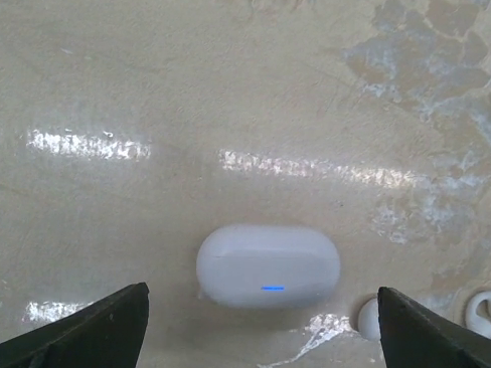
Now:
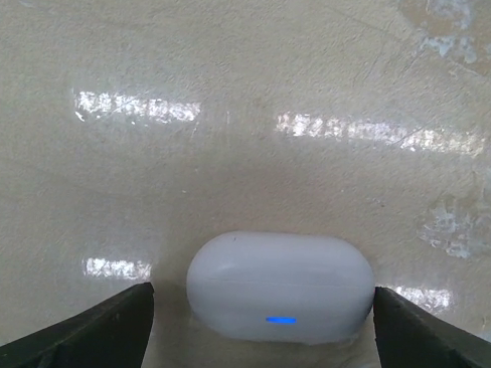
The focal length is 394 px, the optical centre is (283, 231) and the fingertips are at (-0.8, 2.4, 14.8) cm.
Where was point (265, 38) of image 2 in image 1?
[252, 81]
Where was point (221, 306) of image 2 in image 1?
[227, 278]
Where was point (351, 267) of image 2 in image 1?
[324, 251]
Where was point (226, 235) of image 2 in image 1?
[227, 227]
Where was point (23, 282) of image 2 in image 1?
[52, 272]
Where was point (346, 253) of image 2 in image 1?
[320, 240]
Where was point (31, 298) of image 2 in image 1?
[58, 286]
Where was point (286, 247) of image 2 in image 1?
[274, 234]
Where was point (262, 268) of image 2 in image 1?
[257, 249]
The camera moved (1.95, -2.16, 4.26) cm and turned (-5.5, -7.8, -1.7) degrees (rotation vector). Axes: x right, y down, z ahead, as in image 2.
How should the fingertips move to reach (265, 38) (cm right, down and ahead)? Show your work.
Same point in image 1: (252, 81)
Lens distortion: small
With the camera's turn undone = (252, 81) rotated by (5.5, 7.8, 1.7) degrees = (311, 36)
Parallax in x = 311 - 265 = 46 px
Pixels from centre = 311 - 283 = 28 px
Depth = (focal length * move right - pixels from centre * move ahead) / parallax = (394 * 1.95 - 28 * 4.26) / 46 = (768.3 - 119.28) / 46 = 649.02 / 46 = 14.1 cm
Right of the camera = (x - centre x) * depth / focal length = (265 - 283) * 14.1 / 394 = -0.6 cm
Down from the camera = (y - centre y) * depth / focal length = (38 - 231) * 14.1 / 394 = -6.9 cm
Offset = (right, down, depth) - fingertips = (-0.6, -6.9, 14.1) - (-0.8, 2.4, 14.8) = (0.2, -9.3, -0.7) cm
Would the fingertips close on that exact spot? no
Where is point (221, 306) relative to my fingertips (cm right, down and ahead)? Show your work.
Same point in image 1: (227, 278)
Lens distortion: small
With the camera's turn undone = (227, 278) rotated by (5.5, 7.8, 1.7) degrees = (280, 239)
Parallax in y = 239 - 306 = -67 px
Pixels from centre = 239 - 231 = 8 px
Depth = (focal length * move down - pixels from centre * move ahead) / parallax = (394 * (-2.16) - 8 * 4.26) / (-67) = (-851.04 - 34.08) / (-67) = -885.12 / (-67) = 13.2 cm
Right of the camera = (x - centre x) * depth / focal length = (221 - 283) * 13.2 / 394 = -2.1 cm
Down from the camera = (y - centre y) * depth / focal length = (306 - 231) * 13.2 / 394 = 2.5 cm
Offset = (right, down, depth) - fingertips = (-2.1, 2.5, 13.2) - (-0.8, 2.4, 14.8) = (-1.3, 0.1, -1.6) cm
Would the fingertips close on that exact spot? maybe
